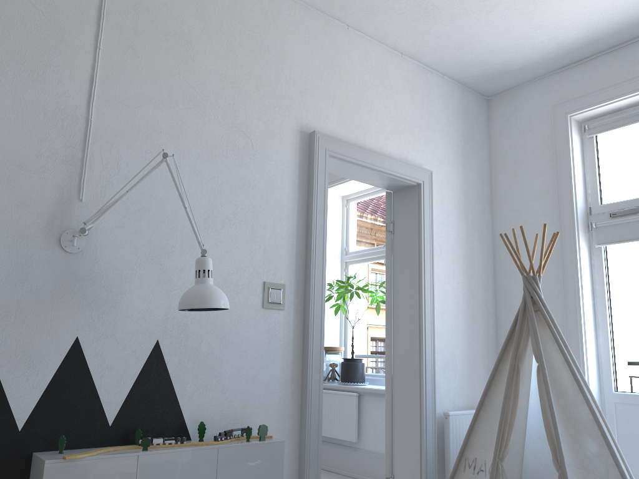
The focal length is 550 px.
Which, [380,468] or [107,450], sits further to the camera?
[380,468]

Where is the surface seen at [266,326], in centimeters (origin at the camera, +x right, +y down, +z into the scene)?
(-25, 39, 265)

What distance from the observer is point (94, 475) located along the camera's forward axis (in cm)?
191

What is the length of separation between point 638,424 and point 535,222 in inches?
52.8

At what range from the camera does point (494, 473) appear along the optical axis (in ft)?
8.23

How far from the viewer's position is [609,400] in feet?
10.8

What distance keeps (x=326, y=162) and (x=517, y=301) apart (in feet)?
5.59

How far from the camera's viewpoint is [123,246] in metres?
2.27

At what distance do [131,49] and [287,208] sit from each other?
1.02 meters

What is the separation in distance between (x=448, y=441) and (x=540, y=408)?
1.82 ft

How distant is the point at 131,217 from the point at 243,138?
2.32 ft

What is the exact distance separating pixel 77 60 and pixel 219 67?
670 mm

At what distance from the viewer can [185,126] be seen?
2.52m

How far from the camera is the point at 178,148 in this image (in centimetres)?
249

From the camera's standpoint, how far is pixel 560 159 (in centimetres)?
358

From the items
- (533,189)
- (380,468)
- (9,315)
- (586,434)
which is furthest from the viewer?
(380,468)

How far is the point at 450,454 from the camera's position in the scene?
320cm

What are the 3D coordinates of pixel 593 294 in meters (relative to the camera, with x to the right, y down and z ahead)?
(1.71, 0.31, 3.45)

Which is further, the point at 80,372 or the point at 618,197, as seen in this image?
the point at 618,197

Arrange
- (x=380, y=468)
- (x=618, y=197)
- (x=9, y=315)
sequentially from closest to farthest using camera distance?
1. (x=9, y=315)
2. (x=618, y=197)
3. (x=380, y=468)

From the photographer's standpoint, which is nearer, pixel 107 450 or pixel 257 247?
pixel 107 450

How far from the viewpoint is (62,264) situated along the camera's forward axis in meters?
2.11

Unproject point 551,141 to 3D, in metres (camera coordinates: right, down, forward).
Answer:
(1.55, -0.69, 3.69)
